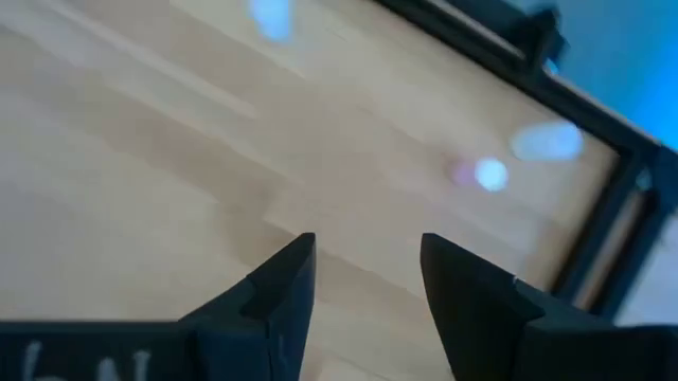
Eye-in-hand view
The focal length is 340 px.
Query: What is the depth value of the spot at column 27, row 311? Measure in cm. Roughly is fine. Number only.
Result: 32
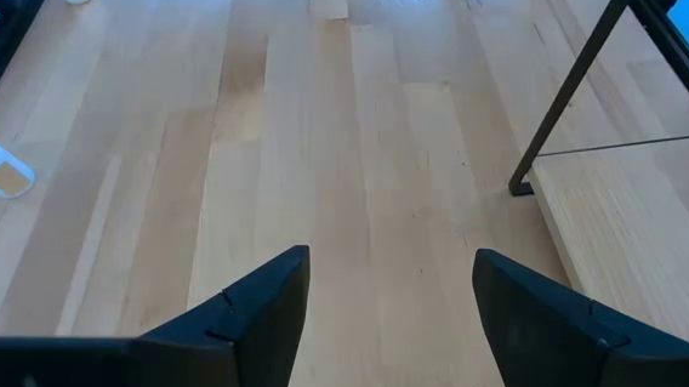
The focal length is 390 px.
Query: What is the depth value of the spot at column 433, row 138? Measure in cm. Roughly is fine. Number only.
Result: 36
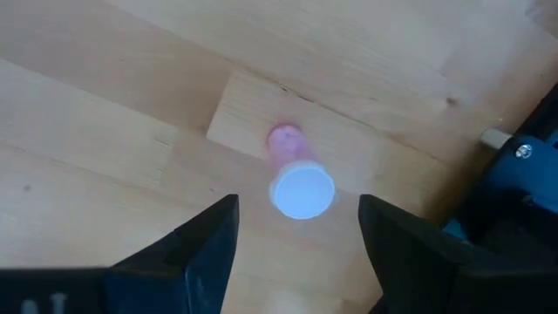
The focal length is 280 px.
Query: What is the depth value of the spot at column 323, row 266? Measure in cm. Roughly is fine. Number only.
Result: 23
